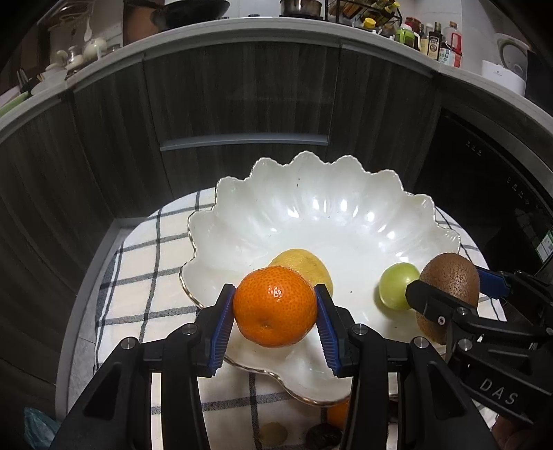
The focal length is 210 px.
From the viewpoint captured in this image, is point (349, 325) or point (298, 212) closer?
point (349, 325)

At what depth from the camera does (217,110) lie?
571 mm

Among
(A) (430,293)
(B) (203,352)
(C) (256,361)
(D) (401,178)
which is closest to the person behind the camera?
(B) (203,352)

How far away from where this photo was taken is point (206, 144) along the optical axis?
647 millimetres

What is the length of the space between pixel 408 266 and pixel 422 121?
72.9cm

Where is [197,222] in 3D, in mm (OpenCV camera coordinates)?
(-72, -11, 193)

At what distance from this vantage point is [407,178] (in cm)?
75.0

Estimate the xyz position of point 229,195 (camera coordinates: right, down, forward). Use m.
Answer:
(-0.050, -0.044, 0.234)

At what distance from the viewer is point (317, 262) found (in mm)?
174

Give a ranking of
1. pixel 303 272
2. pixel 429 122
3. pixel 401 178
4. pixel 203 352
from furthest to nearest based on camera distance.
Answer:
pixel 401 178
pixel 429 122
pixel 303 272
pixel 203 352

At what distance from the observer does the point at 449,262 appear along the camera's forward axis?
0.10 m

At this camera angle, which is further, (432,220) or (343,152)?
(343,152)

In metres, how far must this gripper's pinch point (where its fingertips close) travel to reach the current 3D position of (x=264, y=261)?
0.11

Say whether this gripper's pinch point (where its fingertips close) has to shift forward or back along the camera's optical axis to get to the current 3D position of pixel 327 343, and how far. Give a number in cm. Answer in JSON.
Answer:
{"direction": "back", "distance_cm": 5.2}

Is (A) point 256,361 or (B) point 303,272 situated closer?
(A) point 256,361

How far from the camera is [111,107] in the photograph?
1.580ft

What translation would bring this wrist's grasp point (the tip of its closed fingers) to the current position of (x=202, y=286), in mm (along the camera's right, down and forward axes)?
(-56, 6, 27)

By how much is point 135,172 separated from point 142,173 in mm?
36

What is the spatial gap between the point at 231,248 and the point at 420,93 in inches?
31.33

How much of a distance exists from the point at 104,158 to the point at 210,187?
1.623ft

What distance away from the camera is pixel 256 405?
5.43 inches

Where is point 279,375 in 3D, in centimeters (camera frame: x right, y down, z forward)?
(0.3, 8.9, 11.3)

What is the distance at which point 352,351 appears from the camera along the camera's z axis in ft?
0.21

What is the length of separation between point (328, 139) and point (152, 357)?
734 mm

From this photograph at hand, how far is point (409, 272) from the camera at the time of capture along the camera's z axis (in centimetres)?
16.8

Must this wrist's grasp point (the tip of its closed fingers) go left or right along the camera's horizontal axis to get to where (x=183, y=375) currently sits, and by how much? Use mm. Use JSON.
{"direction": "left", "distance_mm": 27}
